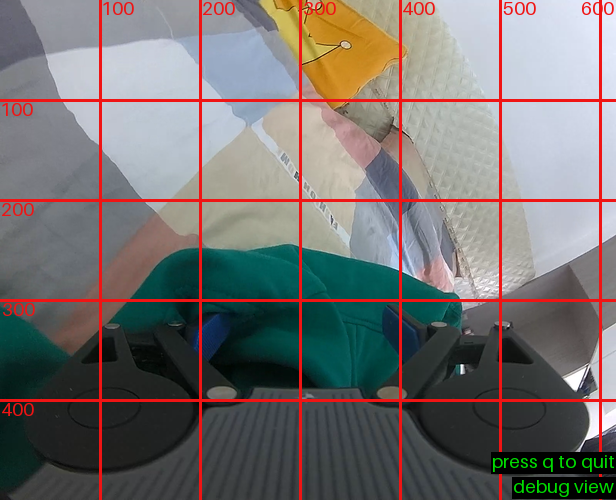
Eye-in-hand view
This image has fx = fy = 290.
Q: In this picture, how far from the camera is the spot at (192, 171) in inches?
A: The camera is separated from the spot at (192, 171) by 9.1 inches.
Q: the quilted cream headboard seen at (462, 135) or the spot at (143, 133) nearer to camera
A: Between the quilted cream headboard seen at (462, 135) and the spot at (143, 133), the one that comes first in depth is the spot at (143, 133).
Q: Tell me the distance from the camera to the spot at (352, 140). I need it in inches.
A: The camera is separated from the spot at (352, 140) by 24.8 inches.
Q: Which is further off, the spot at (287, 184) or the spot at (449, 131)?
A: Of the spot at (287, 184) and the spot at (449, 131), the one farther from the camera is the spot at (449, 131).
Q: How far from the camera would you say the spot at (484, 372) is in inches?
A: The spot at (484, 372) lies at roughly 2.4 inches from the camera.
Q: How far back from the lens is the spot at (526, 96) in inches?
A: Measured from the camera, the spot at (526, 96) is 30.7 inches away.
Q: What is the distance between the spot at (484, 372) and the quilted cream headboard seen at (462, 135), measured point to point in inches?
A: Between the spot at (484, 372) and the quilted cream headboard seen at (462, 135), the distance is 41.3 inches.
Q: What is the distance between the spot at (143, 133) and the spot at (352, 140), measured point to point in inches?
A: The estimated distance from the spot at (352, 140) to the spot at (143, 133) is 20.3 inches.
